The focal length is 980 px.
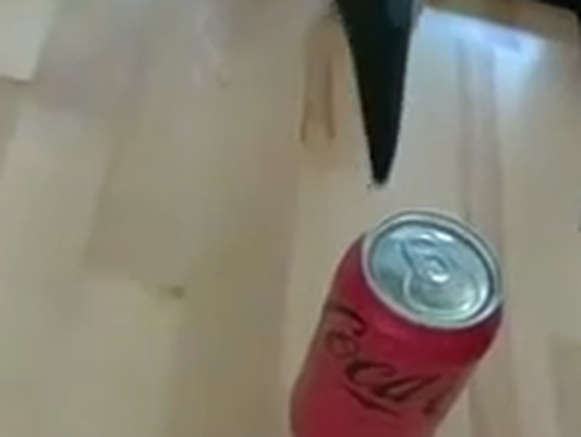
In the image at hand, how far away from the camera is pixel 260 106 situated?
0.572 m

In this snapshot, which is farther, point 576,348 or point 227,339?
point 576,348

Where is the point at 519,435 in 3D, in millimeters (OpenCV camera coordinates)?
(111, 105, 459)

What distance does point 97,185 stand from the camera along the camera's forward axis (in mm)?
513

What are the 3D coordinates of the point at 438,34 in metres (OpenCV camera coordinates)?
(0.098, -0.119, 0.651)

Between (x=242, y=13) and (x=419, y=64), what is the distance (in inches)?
4.39

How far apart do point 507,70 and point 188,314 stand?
29.2 centimetres

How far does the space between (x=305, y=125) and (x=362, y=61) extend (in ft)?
0.866

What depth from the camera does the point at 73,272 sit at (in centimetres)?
47.6

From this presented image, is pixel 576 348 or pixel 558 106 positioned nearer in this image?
pixel 576 348

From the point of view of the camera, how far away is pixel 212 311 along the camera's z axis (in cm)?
47.4

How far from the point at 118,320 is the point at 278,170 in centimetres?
13.0

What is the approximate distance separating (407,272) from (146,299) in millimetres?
162

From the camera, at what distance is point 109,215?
0.502 m

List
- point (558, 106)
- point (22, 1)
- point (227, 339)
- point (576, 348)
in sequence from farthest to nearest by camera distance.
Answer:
1. point (558, 106)
2. point (22, 1)
3. point (576, 348)
4. point (227, 339)

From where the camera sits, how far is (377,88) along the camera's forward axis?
311 mm

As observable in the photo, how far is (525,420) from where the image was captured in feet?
1.531

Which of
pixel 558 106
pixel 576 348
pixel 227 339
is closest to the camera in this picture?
pixel 227 339

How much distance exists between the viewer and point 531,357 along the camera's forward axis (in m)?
0.493

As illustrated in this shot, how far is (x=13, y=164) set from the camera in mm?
512

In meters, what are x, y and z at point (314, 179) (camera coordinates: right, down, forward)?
(0.015, -0.020, 0.544)

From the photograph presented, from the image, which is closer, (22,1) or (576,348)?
(576,348)

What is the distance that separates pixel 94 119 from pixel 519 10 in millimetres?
313
